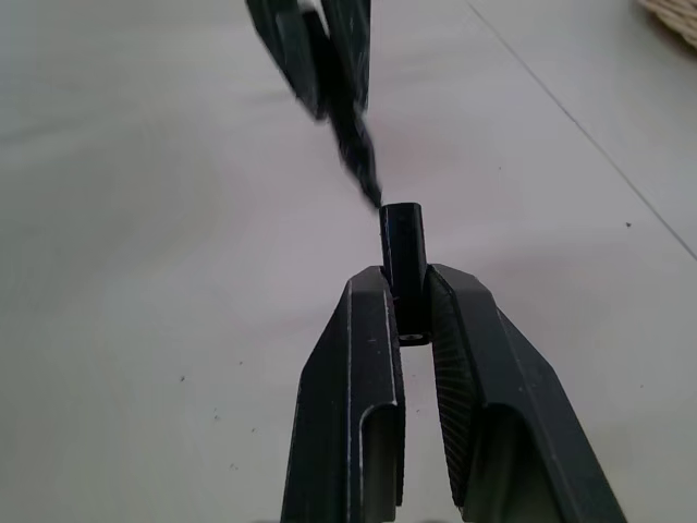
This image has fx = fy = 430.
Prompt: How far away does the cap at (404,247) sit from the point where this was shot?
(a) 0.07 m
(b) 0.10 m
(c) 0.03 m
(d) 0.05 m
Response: (b)

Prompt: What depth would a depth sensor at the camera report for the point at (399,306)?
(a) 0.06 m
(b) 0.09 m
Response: (b)

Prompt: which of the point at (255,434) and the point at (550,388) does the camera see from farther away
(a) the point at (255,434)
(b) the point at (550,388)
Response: (a)

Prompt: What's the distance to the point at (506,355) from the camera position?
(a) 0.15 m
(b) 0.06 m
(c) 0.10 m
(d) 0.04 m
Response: (b)

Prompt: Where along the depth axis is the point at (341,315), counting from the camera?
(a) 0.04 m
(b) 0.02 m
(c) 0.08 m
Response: (c)

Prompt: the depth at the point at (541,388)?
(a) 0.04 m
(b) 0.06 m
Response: (b)

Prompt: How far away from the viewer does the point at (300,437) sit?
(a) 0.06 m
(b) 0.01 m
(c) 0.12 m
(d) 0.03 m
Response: (a)

